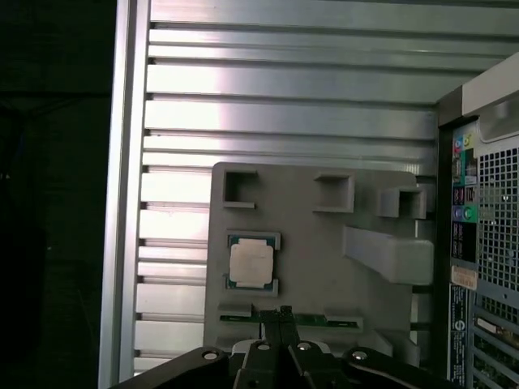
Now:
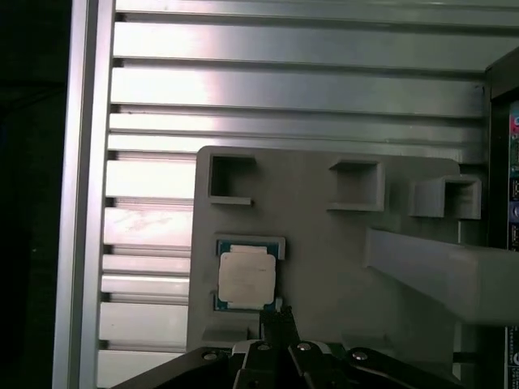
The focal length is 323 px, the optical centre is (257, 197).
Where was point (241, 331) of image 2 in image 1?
[246, 305]
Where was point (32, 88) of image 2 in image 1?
[48, 98]
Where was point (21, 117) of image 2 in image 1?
[37, 125]
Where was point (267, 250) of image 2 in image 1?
[266, 242]
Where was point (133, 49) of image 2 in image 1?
[162, 86]
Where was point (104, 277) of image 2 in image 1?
[139, 264]
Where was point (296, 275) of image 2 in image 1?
[289, 262]
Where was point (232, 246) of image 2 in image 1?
[240, 239]
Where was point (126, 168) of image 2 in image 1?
[156, 179]
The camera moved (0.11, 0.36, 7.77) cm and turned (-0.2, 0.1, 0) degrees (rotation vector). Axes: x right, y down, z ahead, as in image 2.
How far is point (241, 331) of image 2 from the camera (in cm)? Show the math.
Same point in image 1: (246, 305)
Lens distortion: small
Corrected for the turn = (246, 305) rotated by (0.2, -0.1, 0) degrees = (245, 304)
Shift in y = 304 - 331 = -27 px
Pixels from centre = 304 - 197 = 107 px
Depth = (focal length * move down - pixels from centre * move ahead) / shift = (323 * 0.36 - 107 * 7.77) / (-27) = (116.28 - 831.39) / (-27) = -715.11 / (-27) = 26.5 cm
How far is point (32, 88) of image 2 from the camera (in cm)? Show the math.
Same point in image 1: (48, 98)
Lens distortion: small
Corrected for the turn = (48, 98) rotated by (0.2, -0.1, 0) degrees = (47, 97)
Shift in x = 47 - 32 = 15 px
Pixels from centre = 47 - 257 = -210 px
Depth = (focal length * move right - pixels from centre * move ahead) / shift = (323 * 0.11 - (-210) * 7.77) / 15 = (35.53 - (-1631.7)) / 15 = 1667.23 / 15 = 111.1 cm
